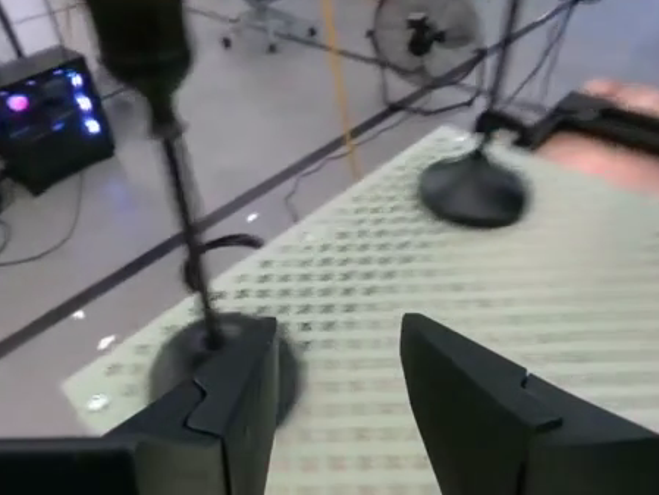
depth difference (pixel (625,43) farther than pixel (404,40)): 0.52 m.
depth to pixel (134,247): 1.71 m.
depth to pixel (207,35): 3.36 m.
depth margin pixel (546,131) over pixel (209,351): 0.41 m.
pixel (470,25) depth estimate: 2.22 m.
